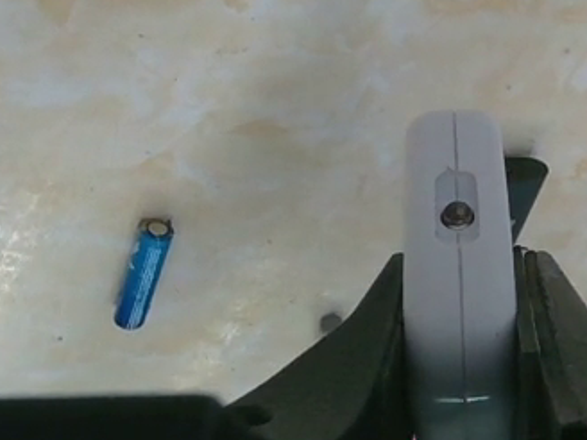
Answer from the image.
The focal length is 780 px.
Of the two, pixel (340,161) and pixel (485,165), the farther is pixel (340,161).
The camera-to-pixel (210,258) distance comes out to 28.7cm.
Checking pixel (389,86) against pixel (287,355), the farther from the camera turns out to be pixel (287,355).
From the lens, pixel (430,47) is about 24.9cm away.
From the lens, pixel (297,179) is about 27.2cm away.
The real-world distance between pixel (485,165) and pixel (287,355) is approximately 22.8cm.
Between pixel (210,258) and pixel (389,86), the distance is 8.8cm.
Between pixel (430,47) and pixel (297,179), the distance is 6.4cm.
